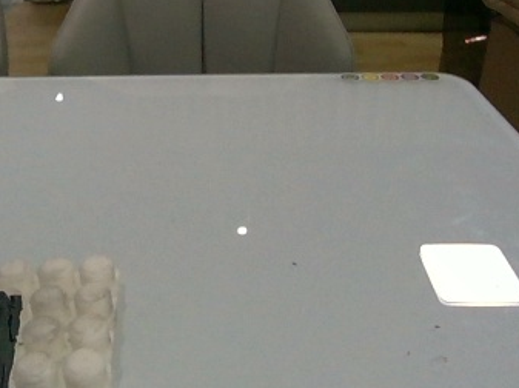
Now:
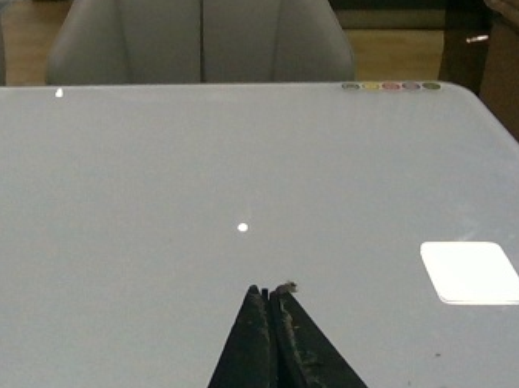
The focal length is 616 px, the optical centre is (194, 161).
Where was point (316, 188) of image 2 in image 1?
[317, 173]
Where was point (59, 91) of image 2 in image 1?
[61, 84]
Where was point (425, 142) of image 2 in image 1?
[425, 130]
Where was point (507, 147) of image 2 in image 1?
[506, 134]
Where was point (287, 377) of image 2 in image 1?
on the gripper
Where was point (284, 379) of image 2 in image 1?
on the gripper
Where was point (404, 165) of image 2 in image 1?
[404, 151]
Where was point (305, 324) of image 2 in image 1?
on the gripper
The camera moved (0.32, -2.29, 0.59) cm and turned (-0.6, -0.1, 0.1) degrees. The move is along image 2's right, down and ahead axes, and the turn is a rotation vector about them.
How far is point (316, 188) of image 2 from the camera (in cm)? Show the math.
Same point in image 1: (317, 173)
Lens distortion: small
Corrected for the turn = (317, 173) rotated by (0.6, 0.1, -0.1) degrees = (318, 166)
Disparity in y = 166 - 188 = -22 px
Pixels from centre = 166 - 161 = 5 px
Depth = (focal length * move down - pixels from centre * move ahead) / disparity = (616 * (-2.29) - 5 * 0.59) / (-22) = (-1410.64 - 2.95) / (-22) = -1413.59 / (-22) = 64.3 cm
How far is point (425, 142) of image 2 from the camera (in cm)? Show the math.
Same point in image 1: (425, 130)
Lens distortion: small
Corrected for the turn = (425, 130) rotated by (0.6, 0.1, -0.1) degrees = (426, 123)
Disparity in y = 123 - 142 = -19 px
Pixels from centre = 123 - 161 = -38 px
Depth = (focal length * move down - pixels from centre * move ahead) / disparity = (616 * (-2.29) - (-38) * 0.59) / (-19) = (-1410.64 - (-22.42)) / (-19) = -1388.22 / (-19) = 73.1 cm
